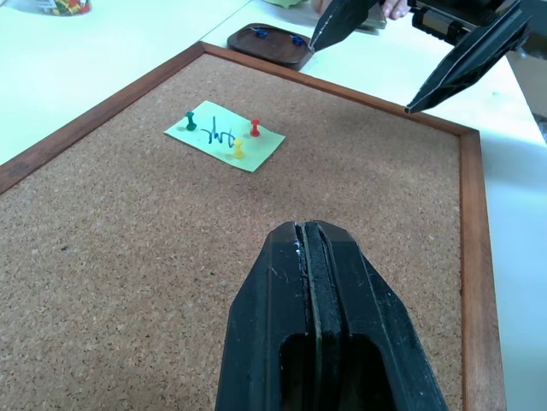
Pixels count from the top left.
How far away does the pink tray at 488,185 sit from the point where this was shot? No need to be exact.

Can't see any pink tray.

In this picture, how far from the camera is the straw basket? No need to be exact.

Not found.

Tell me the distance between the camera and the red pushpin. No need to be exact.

10 inches.

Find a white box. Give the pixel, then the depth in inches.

White box not found.

